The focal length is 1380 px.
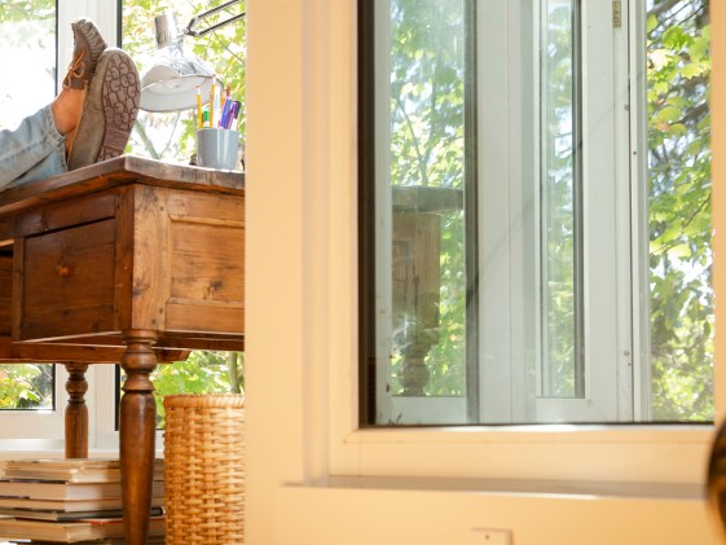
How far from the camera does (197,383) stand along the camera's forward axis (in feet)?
14.5

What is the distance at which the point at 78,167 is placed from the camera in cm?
248

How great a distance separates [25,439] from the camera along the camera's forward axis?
4339 mm

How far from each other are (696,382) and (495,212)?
1.56 feet

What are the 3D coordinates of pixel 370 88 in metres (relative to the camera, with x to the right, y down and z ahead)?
(0.01, -0.26, 2.02)

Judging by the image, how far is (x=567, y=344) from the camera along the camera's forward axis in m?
1.88

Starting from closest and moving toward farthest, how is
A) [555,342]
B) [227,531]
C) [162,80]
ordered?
[555,342] → [227,531] → [162,80]

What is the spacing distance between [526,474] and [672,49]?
1.85 ft

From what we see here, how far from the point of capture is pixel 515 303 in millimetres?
1943

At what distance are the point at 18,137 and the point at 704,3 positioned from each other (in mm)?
1283

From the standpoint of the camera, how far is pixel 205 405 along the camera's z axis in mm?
2365

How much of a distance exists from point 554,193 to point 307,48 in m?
0.41

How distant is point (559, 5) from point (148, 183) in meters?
0.73

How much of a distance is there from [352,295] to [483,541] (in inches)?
17.6

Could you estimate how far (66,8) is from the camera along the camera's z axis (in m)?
4.56

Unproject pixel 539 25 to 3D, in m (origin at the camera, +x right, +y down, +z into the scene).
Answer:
(0.25, -0.35, 2.03)

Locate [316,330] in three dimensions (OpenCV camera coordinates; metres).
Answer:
(-0.07, 0.08, 1.98)

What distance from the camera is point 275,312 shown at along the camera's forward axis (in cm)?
202

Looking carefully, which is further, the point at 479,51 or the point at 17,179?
the point at 17,179

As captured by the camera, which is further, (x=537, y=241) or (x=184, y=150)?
(x=184, y=150)

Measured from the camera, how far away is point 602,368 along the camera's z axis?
180cm

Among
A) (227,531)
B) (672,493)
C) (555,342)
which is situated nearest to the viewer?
(672,493)

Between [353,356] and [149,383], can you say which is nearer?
[353,356]
